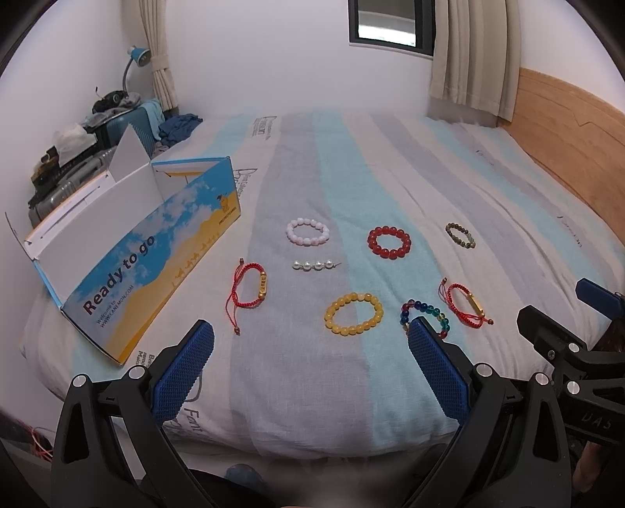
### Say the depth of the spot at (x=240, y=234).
15.8 in

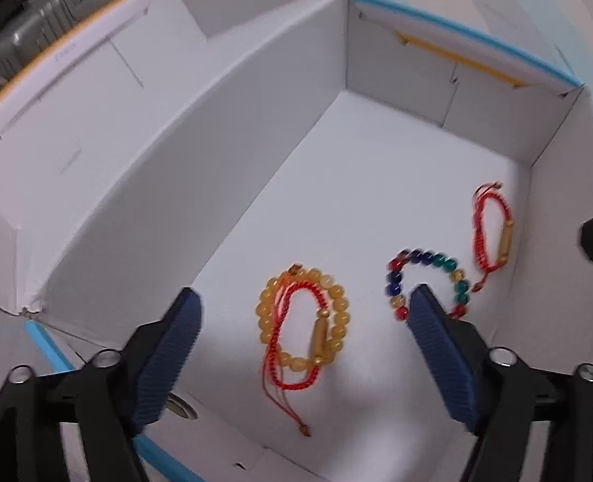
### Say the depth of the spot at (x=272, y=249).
10.2 in

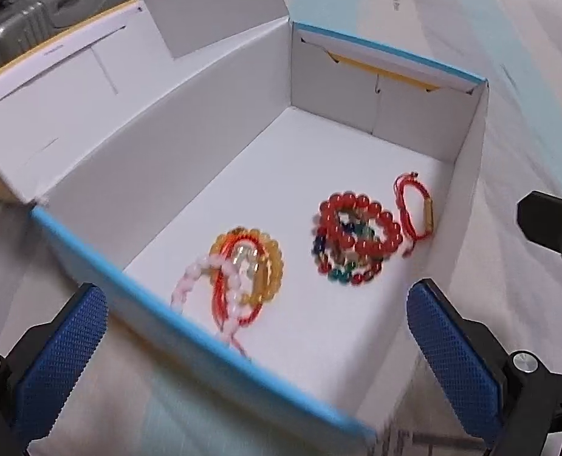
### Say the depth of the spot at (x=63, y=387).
3.1 in

